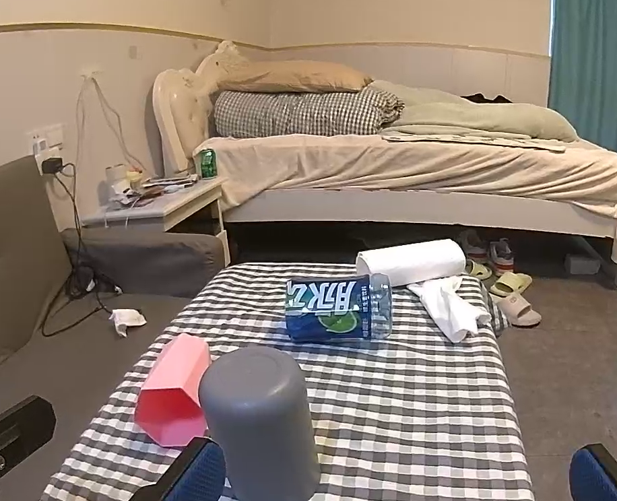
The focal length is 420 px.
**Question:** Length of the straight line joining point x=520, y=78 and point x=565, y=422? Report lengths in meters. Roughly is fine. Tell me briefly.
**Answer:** 2.7 m

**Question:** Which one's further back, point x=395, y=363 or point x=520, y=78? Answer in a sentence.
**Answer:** Point x=520, y=78, it's more distant.

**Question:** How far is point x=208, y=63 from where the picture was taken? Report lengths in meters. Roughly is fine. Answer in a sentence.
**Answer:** That's 2.1 m.

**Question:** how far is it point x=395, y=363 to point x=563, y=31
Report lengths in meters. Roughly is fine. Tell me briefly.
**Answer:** Roughly 3.2 m.

